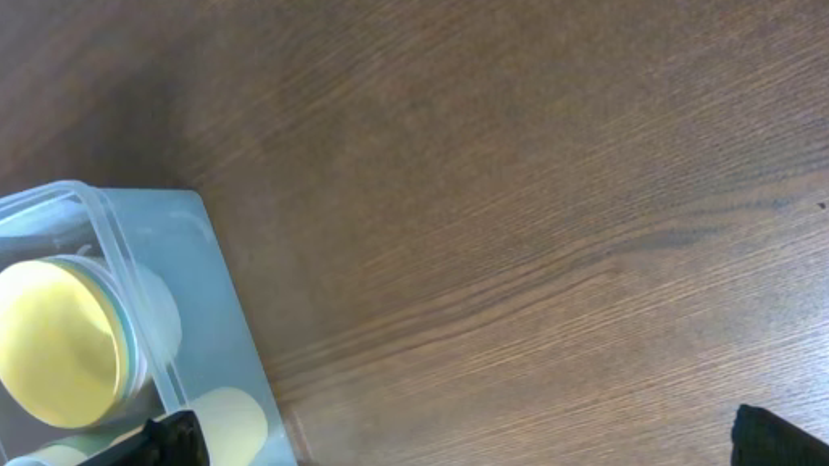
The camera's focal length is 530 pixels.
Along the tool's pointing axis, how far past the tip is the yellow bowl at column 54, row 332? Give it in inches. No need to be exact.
9

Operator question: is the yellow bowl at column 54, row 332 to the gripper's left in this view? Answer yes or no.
yes

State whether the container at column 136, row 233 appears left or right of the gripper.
left

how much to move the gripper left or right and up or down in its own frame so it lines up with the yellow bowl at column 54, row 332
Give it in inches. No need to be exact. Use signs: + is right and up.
-11, -5

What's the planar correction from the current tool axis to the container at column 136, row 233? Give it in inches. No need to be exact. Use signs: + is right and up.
-8, -2

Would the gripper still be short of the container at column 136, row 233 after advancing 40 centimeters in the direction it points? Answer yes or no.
no

